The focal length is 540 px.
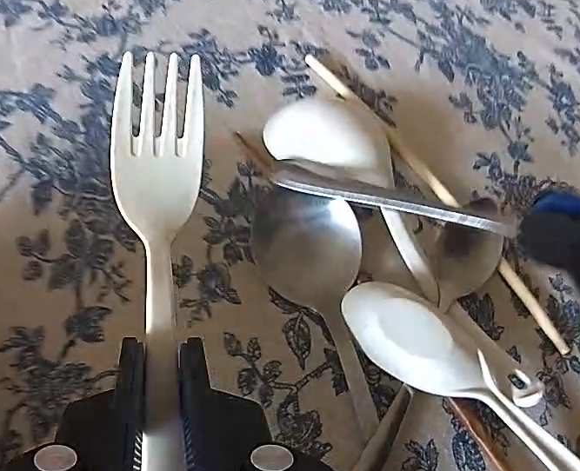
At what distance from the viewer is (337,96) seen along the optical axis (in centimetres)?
26.8

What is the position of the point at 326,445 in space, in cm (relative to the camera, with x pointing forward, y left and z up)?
(18.0, -1.6, -7.4)

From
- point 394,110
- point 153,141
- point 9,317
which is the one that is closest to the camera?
point 153,141

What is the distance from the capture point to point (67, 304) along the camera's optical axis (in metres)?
0.190

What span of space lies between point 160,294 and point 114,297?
67 millimetres

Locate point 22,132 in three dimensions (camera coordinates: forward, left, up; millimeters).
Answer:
(227, 125, 50)

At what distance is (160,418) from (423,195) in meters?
0.169

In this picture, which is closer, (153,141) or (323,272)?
(153,141)

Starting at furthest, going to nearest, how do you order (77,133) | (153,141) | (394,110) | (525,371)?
(394,110), (77,133), (525,371), (153,141)

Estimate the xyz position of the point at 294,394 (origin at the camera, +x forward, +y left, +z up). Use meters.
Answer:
(0.188, -0.003, -0.057)

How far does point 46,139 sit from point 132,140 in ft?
0.306

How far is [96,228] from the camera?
0.684 ft

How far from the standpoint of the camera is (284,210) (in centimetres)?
21.0

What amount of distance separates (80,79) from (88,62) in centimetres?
1.5

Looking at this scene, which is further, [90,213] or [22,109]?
[22,109]

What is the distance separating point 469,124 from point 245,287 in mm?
155

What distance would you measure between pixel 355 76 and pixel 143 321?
0.171 meters

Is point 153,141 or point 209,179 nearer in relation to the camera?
point 153,141

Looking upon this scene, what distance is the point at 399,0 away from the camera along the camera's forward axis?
0.327 metres

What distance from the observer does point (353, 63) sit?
11.18 inches

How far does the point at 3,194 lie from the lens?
20.9 cm

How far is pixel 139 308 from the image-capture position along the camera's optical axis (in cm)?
19.4

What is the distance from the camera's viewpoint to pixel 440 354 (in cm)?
18.2
